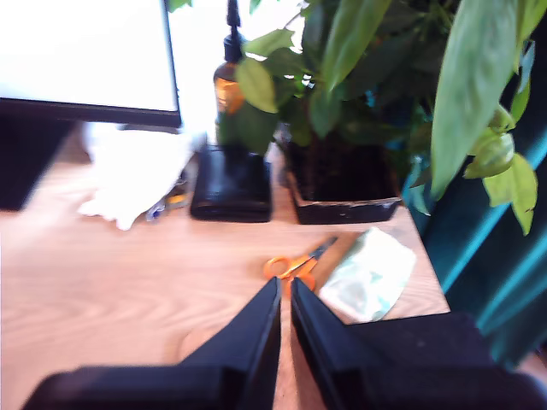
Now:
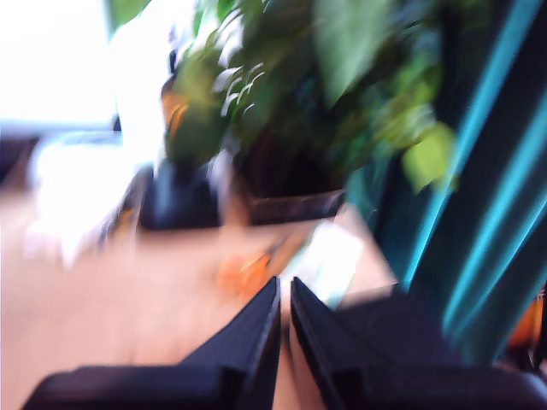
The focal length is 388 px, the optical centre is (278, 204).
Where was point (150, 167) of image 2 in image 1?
[202, 148]
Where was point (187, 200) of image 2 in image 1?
[236, 190]
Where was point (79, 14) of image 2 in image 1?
out of view
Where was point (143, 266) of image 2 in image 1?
[189, 257]
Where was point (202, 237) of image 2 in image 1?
[248, 231]
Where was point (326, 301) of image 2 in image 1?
[370, 322]
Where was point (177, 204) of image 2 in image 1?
[226, 194]
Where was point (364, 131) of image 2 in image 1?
hidden
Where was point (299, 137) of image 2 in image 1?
[362, 141]
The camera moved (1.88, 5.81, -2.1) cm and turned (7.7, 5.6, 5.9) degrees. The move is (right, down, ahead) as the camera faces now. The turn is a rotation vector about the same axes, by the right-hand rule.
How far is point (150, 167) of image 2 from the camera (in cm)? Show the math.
In image 1: (202, 148)
Lens distortion: small
Corrected for the turn = (202, 148) rotated by (-7.7, -5.6, -5.9) degrees = (160, 210)
Parallax in y = 210 - 167 = 43 px
Pixels from centre = 210 - 204 = 6 px
Depth = (focal length * move down - pixels from centre * move ahead) / parallax = (388 * 5.81 - 6 * (-2.1)) / 43 = (2254.28 - (-12.6)) / 43 = 2266.88 / 43 = 52.7 cm
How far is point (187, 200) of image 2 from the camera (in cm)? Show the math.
In image 1: (236, 190)
Lens distortion: small
Corrected for the turn = (236, 190) rotated by (-7.7, -5.6, -5.9) degrees = (198, 249)
Parallax in y = 249 - 200 = 49 px
Pixels from centre = 249 - 204 = 45 px
Depth = (focal length * move down - pixels from centre * move ahead) / parallax = (388 * 5.81 - 45 * (-2.1)) / 49 = (2254.28 - (-94.5)) / 49 = 2348.78 / 49 = 47.9 cm
